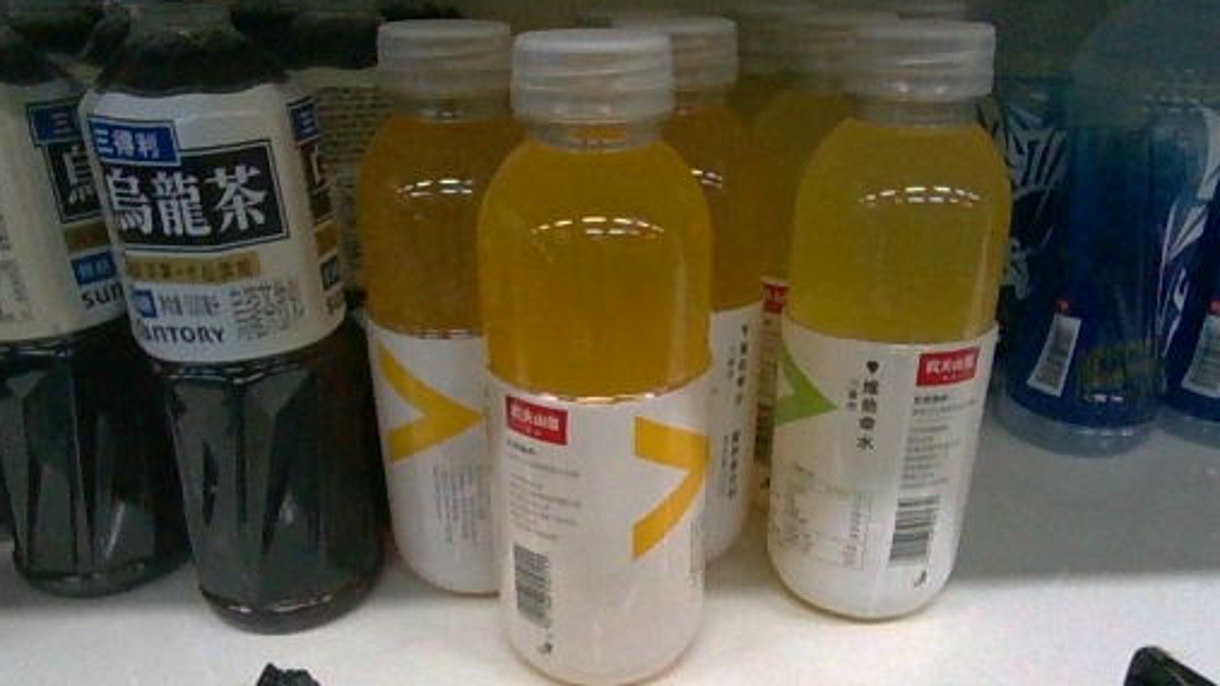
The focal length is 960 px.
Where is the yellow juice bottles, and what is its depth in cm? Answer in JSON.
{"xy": [595, 362], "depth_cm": 24.4}
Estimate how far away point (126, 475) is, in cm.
32.0
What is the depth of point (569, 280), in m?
0.235
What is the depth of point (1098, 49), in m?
0.417
